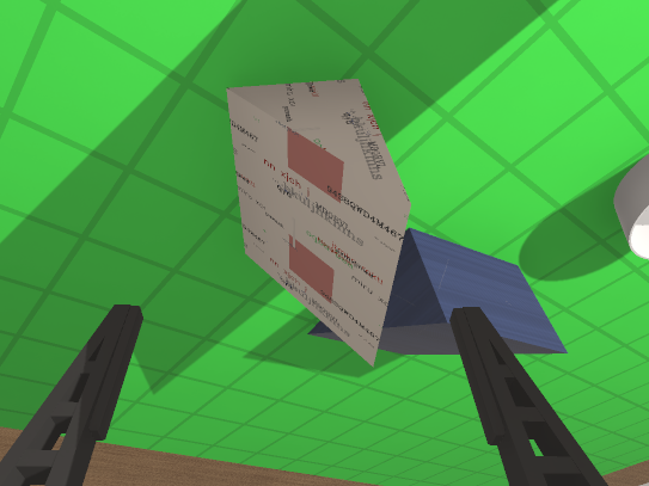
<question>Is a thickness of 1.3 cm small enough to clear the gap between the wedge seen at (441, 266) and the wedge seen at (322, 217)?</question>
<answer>Yes</answer>
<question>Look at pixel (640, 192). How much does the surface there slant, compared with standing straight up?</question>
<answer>14°</answer>
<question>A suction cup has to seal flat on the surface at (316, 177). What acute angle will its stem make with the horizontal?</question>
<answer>35°</answer>
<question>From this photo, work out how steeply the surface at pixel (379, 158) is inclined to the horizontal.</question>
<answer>90°</answer>
